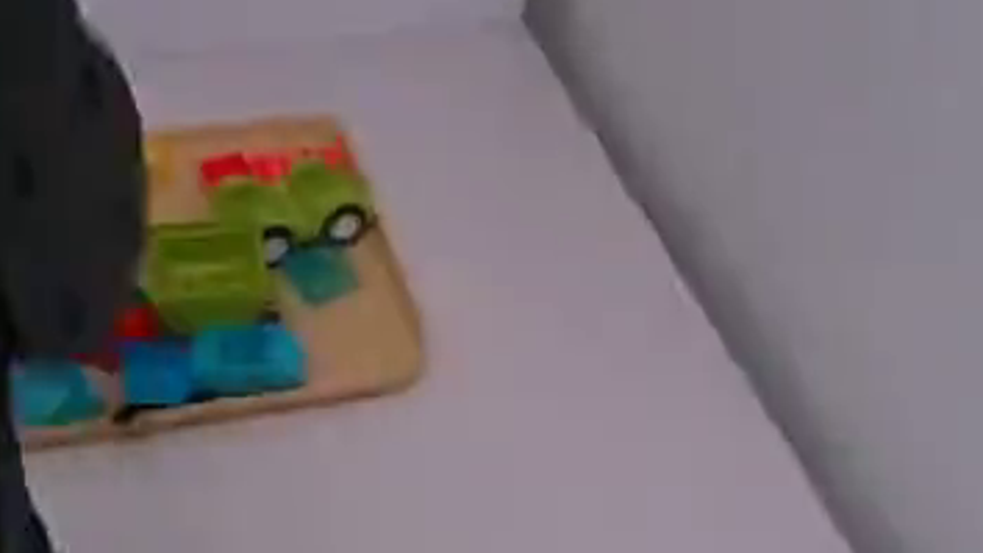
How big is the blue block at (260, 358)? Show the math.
Actual span ≈ 5.7 cm
Endpoints: (194, 365), (304, 354)
Span in pixels = √((304 - 194)² + (365 - 354)²) = 111 px
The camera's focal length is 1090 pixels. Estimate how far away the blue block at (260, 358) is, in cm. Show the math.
Depth = focal length × actual span / span in pixels = 1090 × 5.7 / 111 = 56.0 cm
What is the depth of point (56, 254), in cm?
17.5
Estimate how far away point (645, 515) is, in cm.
52.9
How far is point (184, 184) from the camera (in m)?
0.71
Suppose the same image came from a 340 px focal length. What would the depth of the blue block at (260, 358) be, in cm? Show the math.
Depth = focal length × actual span / span in pixels = 340 × 5.7 / 111 = 17.5 cm
